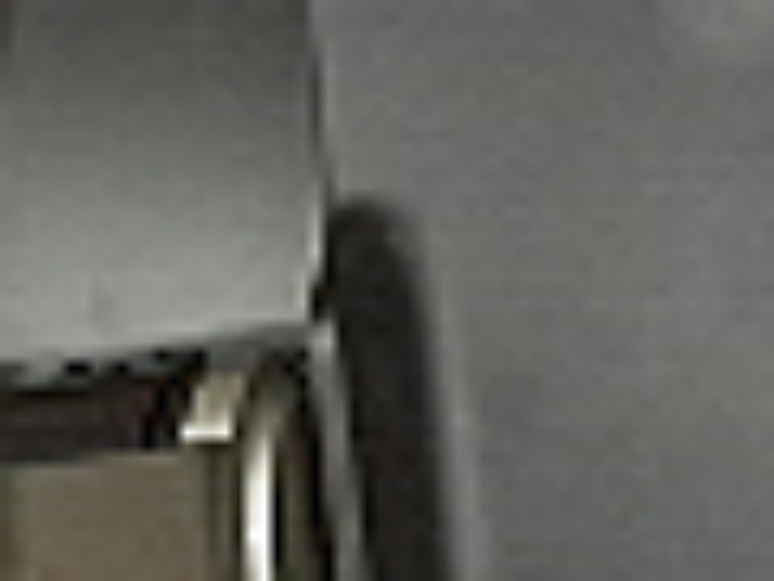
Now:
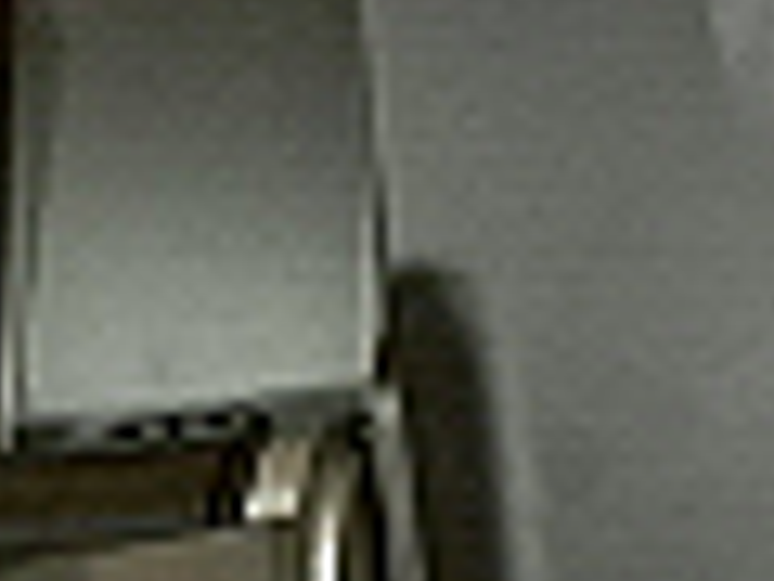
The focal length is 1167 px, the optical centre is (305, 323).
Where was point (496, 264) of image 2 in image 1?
[436, 200]
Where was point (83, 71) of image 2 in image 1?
[32, 18]
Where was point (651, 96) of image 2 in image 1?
[588, 33]
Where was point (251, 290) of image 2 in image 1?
[198, 233]
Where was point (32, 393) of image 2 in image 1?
out of view
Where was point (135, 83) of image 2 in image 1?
[84, 30]
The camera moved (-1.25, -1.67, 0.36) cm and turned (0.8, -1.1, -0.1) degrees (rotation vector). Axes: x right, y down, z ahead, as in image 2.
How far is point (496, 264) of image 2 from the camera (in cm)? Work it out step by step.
Same point in image 1: (436, 200)
Lens distortion: small
With the camera's turn undone = (436, 200) rotated by (-0.8, 1.1, 0.1) degrees = (459, 216)
Shift in y = 216 - 264 = -48 px
Pixels from centre = 216 - 323 = -107 px
Depth = (focal length * move down - pixels from centre * move ahead) / shift = (1167 * (-1.67) - (-107) * 0.36) / (-48) = (-1948.89 - (-38.52)) / (-48) = -1910.37 / (-48) = 39.8 cm
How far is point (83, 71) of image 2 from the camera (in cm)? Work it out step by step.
Same point in image 1: (32, 18)
Lens distortion: small
With the camera's turn undone = (32, 18) rotated by (-0.8, 1.1, 0.1) degrees = (57, 36)
Shift in y = 36 - 71 = -35 px
Pixels from centre = 36 - 323 = -287 px
Depth = (focal length * move down - pixels from centre * move ahead) / shift = (1167 * (-1.67) - (-287) * 0.36) / (-35) = (-1948.89 - (-103.32)) / (-35) = -1845.57 / (-35) = 52.7 cm
